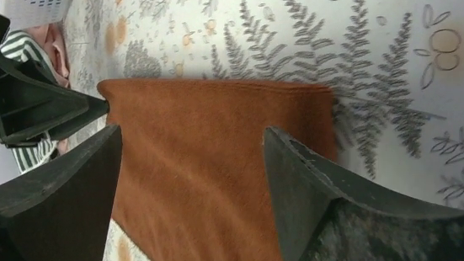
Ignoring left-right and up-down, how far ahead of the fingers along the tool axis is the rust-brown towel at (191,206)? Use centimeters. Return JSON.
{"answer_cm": 0.6}
